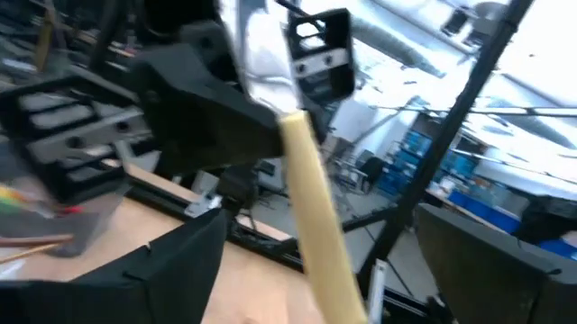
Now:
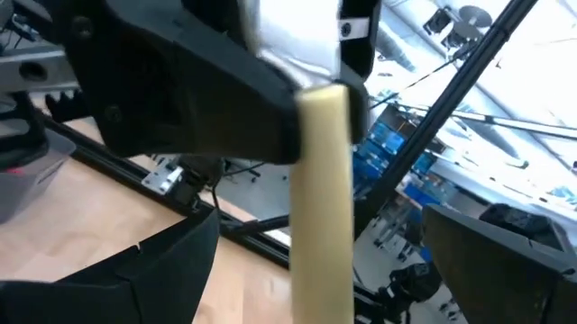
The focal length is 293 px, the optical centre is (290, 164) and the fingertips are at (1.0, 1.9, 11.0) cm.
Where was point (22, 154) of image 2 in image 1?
[111, 185]
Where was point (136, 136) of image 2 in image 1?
[187, 159]
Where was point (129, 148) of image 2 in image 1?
[182, 167]
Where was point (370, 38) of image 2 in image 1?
[348, 60]
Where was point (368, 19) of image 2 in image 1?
[344, 49]
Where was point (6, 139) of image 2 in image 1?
[97, 176]
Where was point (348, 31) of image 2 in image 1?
[330, 61]
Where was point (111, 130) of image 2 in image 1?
[170, 158]
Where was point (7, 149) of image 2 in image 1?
[99, 183]
